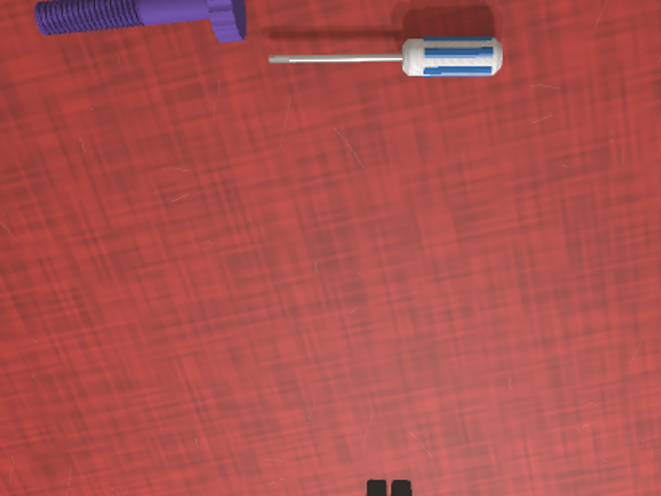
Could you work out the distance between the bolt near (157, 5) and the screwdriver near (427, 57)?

Approximately 12.7 cm.

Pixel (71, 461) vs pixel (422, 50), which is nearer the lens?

Pixel (422, 50).

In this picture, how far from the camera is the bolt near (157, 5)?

Approximately 34.7 cm.

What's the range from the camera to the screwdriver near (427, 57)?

Approximately 35.9 cm.

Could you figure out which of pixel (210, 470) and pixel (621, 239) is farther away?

Pixel (210, 470).

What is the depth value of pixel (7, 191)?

Approximately 41.5 cm.

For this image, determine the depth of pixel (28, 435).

Approximately 48.0 cm.

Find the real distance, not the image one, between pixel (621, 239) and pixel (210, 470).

Approximately 28.6 cm.

